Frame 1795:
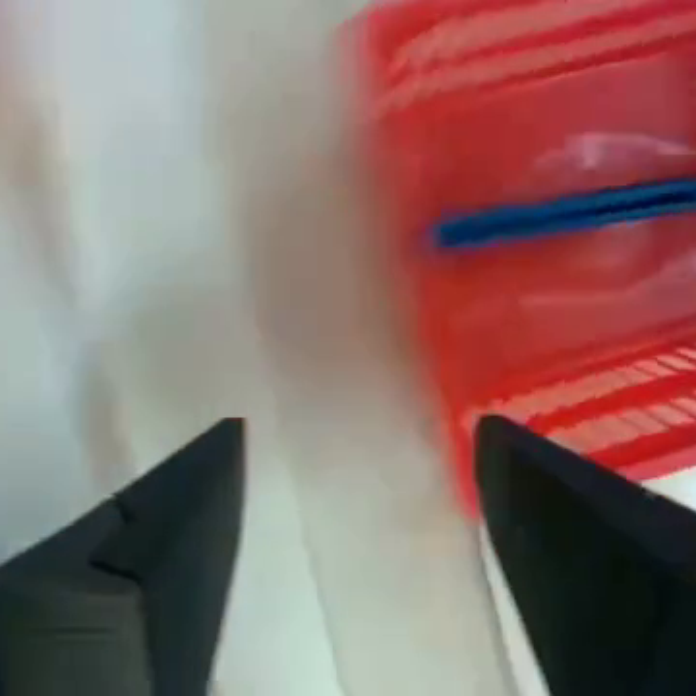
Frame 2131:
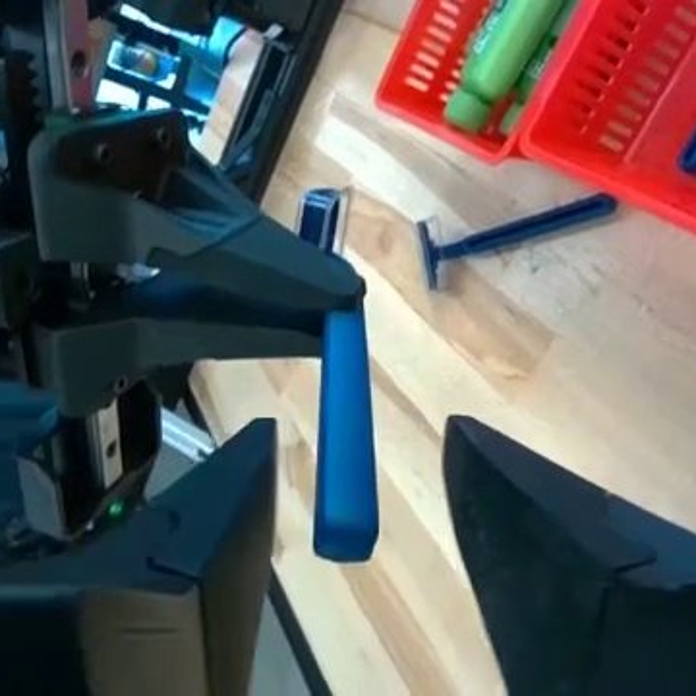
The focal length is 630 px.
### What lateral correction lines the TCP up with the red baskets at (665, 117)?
right by 5.6 inches

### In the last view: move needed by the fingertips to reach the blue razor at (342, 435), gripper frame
left by 0.2 inches, then up by 0.1 inches, then forward by 0.0 inches

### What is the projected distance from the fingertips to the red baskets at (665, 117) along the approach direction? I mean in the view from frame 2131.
approximately 7.6 inches

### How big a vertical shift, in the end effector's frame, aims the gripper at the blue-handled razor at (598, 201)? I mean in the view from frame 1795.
up by 1.1 inches

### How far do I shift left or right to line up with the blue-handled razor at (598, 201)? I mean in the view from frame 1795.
right by 3.0 inches

